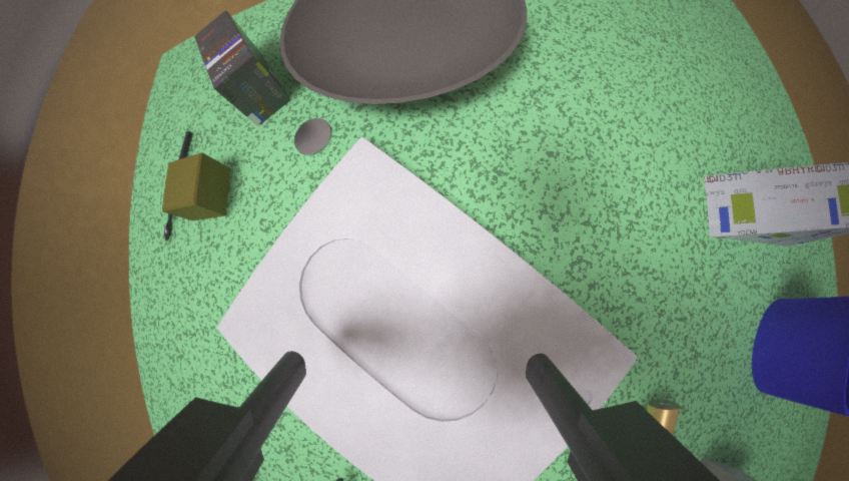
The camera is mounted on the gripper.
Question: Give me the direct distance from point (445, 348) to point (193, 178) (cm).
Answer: roughly 17.2cm

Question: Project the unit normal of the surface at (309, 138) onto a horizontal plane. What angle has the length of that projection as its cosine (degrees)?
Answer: roughly 90°

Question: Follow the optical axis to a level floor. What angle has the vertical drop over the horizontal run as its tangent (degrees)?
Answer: roughly 80°

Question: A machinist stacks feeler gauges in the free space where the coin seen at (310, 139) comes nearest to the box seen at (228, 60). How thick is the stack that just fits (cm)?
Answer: roughly 2.4cm

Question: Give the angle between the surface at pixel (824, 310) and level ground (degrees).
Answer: roughly 90°

